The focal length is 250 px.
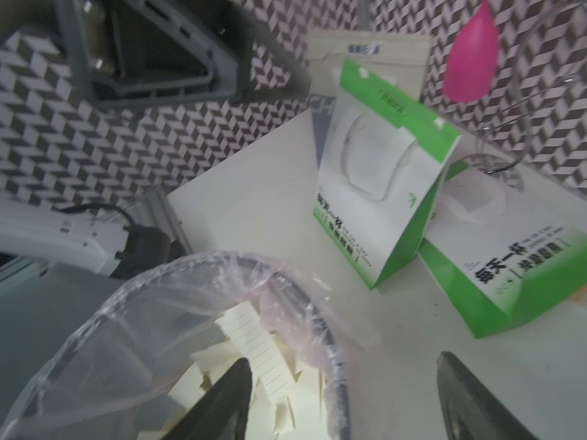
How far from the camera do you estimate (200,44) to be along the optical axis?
0.129 meters

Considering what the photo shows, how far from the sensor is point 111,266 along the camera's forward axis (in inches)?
15.30

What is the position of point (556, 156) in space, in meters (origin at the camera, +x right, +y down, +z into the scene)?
(0.524, -0.119, 0.429)

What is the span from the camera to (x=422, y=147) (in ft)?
0.832

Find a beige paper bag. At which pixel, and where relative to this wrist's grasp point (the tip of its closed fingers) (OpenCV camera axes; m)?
[366, 49], offset (0.090, -0.282, 0.258)

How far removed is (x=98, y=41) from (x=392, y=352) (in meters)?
0.449

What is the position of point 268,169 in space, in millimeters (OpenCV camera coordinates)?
(-60, -122, 658)

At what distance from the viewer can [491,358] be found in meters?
0.335

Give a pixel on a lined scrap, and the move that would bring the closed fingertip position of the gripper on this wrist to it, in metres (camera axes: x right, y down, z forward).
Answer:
[260, 343], offset (-0.051, 0.074, 0.183)

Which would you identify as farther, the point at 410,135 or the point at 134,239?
the point at 134,239

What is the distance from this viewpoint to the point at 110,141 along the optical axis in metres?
0.615

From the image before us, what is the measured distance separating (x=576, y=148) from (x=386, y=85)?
43.3cm

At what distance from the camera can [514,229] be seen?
0.330m

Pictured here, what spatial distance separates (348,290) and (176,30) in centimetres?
40.8

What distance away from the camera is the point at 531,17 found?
39.0cm

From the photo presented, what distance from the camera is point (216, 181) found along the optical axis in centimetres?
67.1

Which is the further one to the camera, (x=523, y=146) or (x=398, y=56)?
(x=523, y=146)

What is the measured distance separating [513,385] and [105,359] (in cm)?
49.9

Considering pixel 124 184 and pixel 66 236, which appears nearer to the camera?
pixel 66 236
